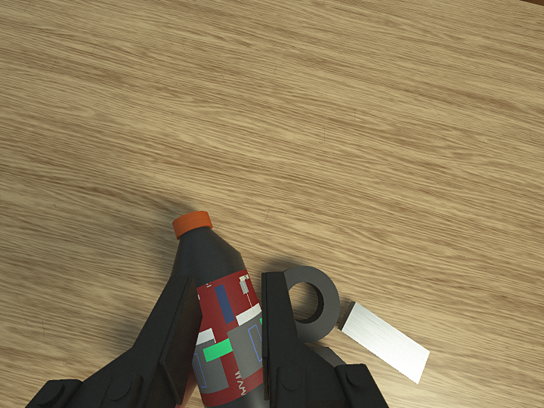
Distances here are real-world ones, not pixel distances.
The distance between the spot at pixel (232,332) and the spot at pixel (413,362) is 0.157 m.
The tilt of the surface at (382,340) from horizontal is 0 deg.
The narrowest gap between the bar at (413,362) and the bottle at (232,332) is 0.057 m.
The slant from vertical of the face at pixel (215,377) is 68 deg.
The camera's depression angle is 72 deg.
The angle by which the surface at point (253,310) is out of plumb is 33 deg.
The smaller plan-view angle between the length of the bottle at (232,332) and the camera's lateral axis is 67 deg.
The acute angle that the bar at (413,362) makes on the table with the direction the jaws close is 36 deg.
